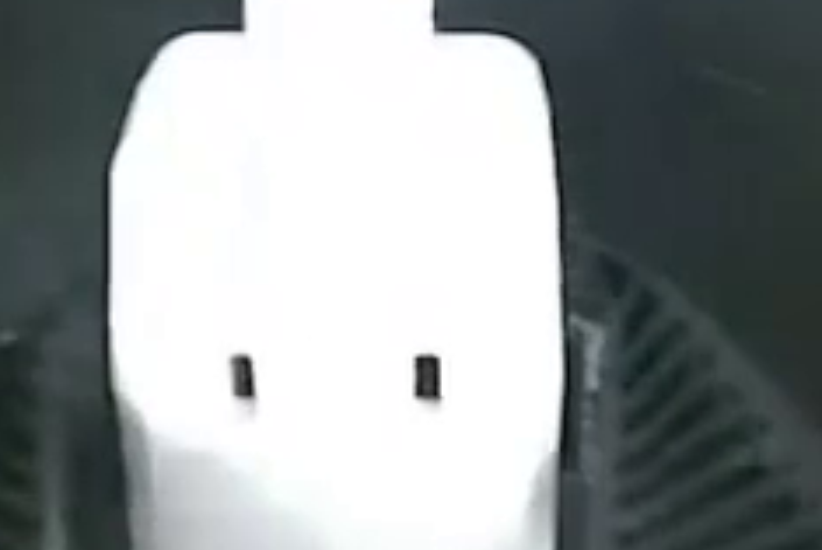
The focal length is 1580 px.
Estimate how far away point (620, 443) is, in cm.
10.9
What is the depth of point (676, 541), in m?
0.099
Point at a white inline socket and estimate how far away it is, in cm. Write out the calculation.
Pixel: (334, 169)
Edges: (127, 450), (557, 450)
Span in the image = 557 - 127 = 430 px
True span ≈ 3.0 cm
Depth = focal length · true span / span in the image = 1580 · 3.0 / 430 = 11.0 cm
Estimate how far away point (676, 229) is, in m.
0.174
